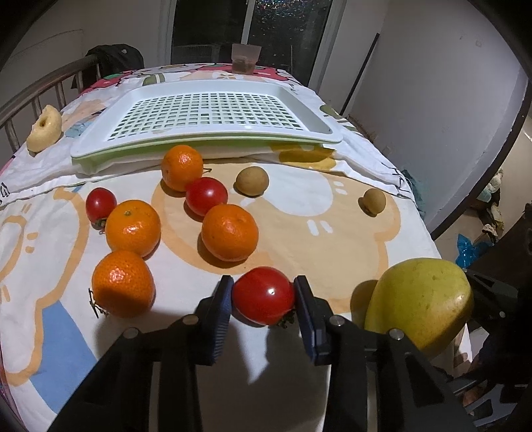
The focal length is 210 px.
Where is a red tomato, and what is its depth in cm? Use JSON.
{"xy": [263, 295], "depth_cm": 10.0}
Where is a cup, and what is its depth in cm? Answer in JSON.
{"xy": [246, 58], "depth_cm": 44.2}
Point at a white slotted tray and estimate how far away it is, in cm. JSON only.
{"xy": [206, 113], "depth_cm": 25.0}
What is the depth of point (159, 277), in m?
0.121
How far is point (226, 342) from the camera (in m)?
0.105
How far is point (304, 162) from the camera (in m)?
0.223
